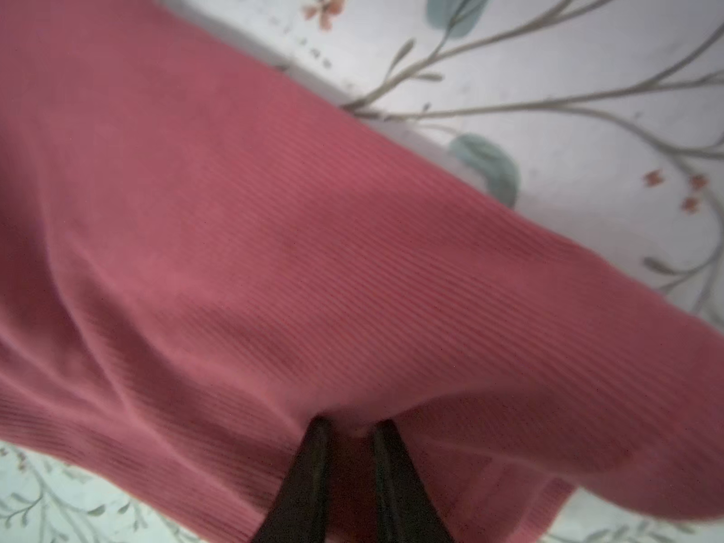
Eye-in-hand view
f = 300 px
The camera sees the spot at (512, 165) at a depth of 3.2 inches.
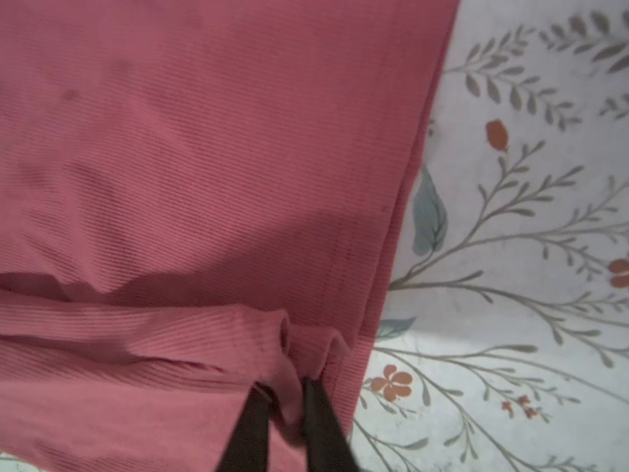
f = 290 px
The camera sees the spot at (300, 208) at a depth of 4.3 inches.
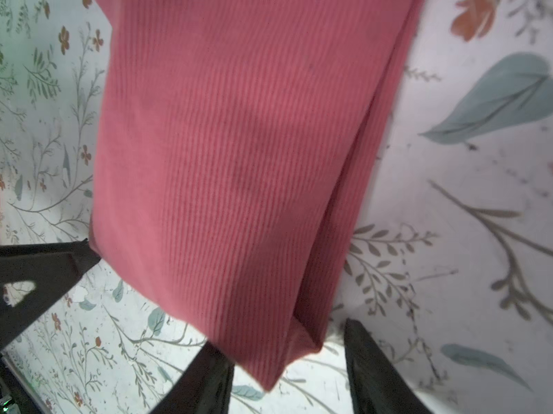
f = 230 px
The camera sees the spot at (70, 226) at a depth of 8.4 inches.
